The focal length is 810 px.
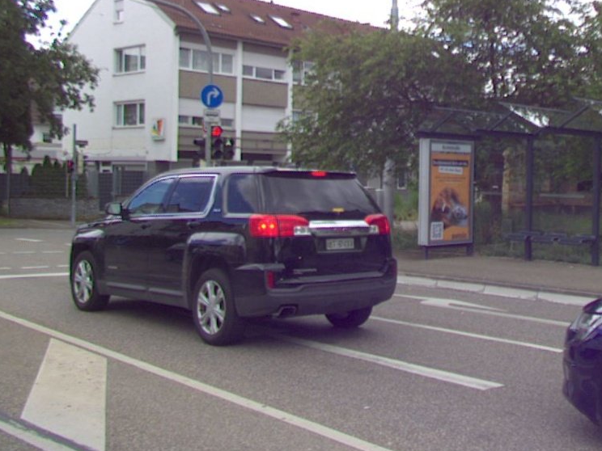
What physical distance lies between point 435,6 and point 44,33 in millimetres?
23756

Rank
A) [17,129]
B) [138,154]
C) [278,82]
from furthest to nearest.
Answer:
[278,82]
[138,154]
[17,129]

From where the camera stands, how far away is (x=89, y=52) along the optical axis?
4844cm

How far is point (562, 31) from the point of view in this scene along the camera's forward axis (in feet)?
54.7

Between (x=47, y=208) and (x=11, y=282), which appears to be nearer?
(x=11, y=282)

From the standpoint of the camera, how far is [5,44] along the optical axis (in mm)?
37863

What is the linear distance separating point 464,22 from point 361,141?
349 cm

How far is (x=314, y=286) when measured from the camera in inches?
294

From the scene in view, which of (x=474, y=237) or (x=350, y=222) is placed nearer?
(x=350, y=222)

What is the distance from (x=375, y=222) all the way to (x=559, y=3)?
10.2 meters

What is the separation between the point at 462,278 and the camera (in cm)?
1372

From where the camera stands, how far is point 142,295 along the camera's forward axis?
891 centimetres

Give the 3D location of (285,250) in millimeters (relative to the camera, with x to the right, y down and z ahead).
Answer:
(-120, 210, 7361)

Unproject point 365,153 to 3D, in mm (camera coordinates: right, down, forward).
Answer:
(1358, -1451, 16605)

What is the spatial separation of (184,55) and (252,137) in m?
6.04

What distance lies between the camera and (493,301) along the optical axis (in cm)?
1176

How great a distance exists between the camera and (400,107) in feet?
59.2

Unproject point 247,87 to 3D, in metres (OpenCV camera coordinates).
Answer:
(-2.93, -7.57, 45.96)

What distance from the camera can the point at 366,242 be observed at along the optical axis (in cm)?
775

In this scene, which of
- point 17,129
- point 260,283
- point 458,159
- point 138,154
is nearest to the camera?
point 260,283

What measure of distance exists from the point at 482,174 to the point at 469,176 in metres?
0.41

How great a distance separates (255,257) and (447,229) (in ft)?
29.5

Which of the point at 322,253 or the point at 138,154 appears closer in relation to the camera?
the point at 322,253
